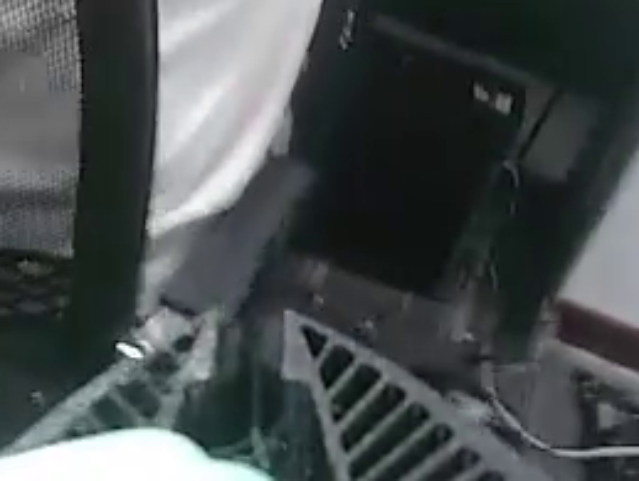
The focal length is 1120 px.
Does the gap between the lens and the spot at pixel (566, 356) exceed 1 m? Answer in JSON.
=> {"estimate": true}
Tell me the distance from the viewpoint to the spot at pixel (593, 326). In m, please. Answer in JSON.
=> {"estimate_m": 1.796}
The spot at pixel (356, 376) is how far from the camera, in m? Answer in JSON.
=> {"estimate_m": 0.122}
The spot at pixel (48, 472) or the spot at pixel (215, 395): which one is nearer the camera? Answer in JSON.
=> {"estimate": "spot at pixel (48, 472)"}
